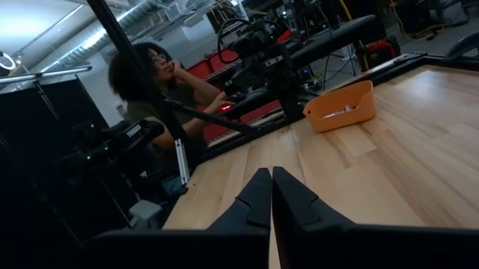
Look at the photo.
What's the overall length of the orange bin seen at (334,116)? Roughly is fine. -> Around 141 mm
